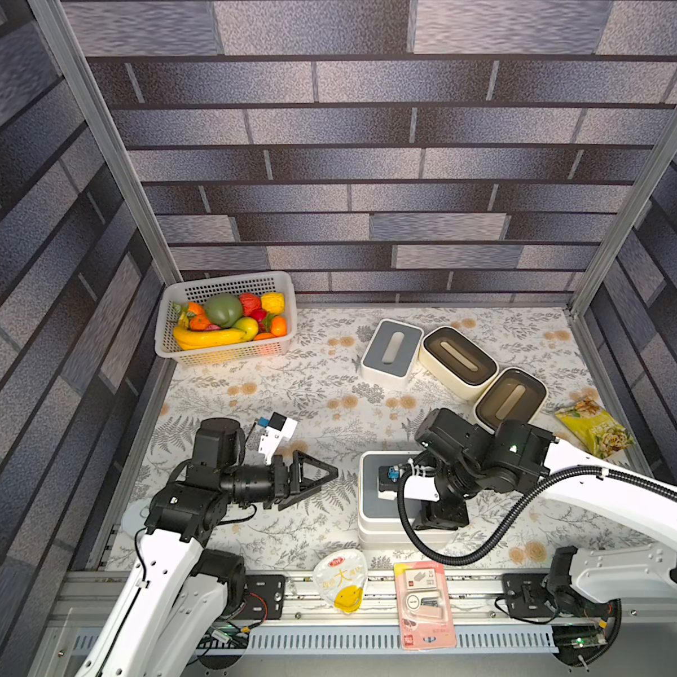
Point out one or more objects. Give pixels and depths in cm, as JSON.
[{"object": "orange toy fruit", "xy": [278, 326], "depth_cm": 111.8}, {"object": "white plastic basket", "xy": [201, 319], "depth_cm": 112.0}, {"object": "yellow toy pepper", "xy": [275, 303], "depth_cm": 116.7}, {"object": "yellow toy banana", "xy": [185, 338], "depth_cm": 102.0}, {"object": "white slotted cable duct", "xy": [262, 640], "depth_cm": 71.9}, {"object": "green toy apple", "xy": [246, 323], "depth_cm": 108.4}]
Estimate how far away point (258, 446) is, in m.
0.674
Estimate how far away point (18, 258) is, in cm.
65.8
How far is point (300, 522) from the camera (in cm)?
84.4
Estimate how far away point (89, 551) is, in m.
0.844
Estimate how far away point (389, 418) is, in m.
1.000
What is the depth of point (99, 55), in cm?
76.2
